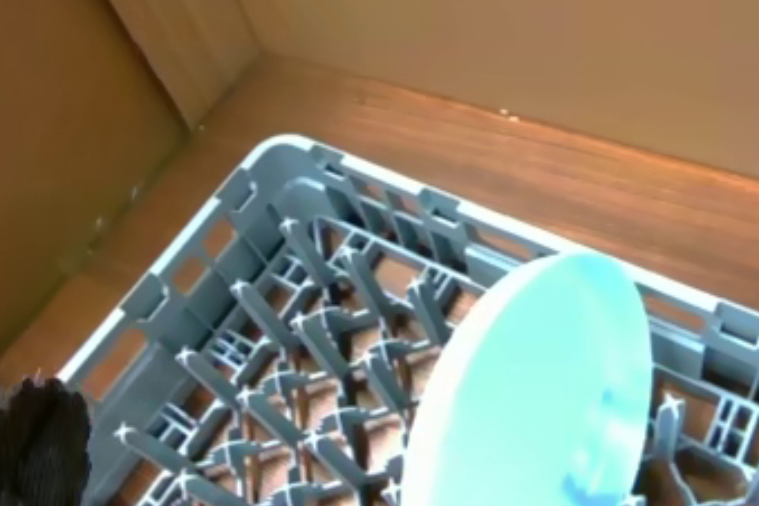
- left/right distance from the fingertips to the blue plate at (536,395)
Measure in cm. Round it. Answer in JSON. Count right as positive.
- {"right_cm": 5}
